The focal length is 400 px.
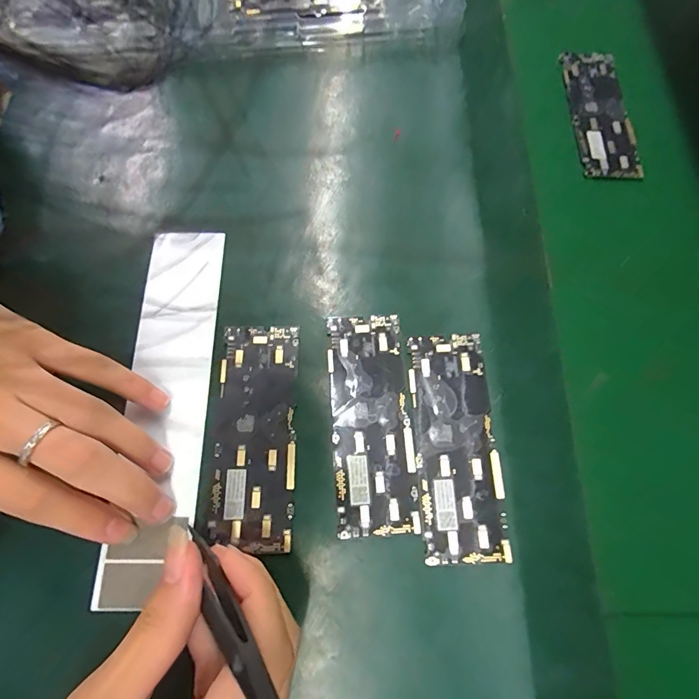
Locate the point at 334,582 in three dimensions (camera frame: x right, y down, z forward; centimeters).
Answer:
(-0.8, 12.0, 20.7)

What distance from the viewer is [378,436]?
227 millimetres

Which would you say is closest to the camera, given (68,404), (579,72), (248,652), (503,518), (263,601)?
(248,652)

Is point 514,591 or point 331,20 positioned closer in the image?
point 514,591

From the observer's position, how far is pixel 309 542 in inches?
8.25

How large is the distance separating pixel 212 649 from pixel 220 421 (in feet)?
0.349

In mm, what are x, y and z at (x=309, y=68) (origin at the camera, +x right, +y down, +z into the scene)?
(-35, -242, 346)

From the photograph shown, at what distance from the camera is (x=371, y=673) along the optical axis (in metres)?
0.195

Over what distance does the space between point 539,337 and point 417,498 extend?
0.126m

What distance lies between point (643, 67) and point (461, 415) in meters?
0.430

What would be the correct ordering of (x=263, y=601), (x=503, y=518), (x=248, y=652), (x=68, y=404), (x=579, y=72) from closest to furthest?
(x=248, y=652), (x=263, y=601), (x=68, y=404), (x=503, y=518), (x=579, y=72)

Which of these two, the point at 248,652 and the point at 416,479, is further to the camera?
the point at 416,479

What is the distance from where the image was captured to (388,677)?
0.195m

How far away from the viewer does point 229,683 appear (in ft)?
0.449

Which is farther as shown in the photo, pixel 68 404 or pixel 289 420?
pixel 289 420

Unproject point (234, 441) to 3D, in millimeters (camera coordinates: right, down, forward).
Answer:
(-65, 52, 225)

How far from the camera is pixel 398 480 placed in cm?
22.1

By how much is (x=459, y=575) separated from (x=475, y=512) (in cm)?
3.2

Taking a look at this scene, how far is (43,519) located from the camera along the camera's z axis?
0.186 m

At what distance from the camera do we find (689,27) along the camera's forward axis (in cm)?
53.0

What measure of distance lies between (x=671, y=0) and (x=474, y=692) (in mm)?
779

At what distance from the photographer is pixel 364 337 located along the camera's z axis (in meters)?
0.247

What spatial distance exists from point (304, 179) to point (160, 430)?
0.904 ft
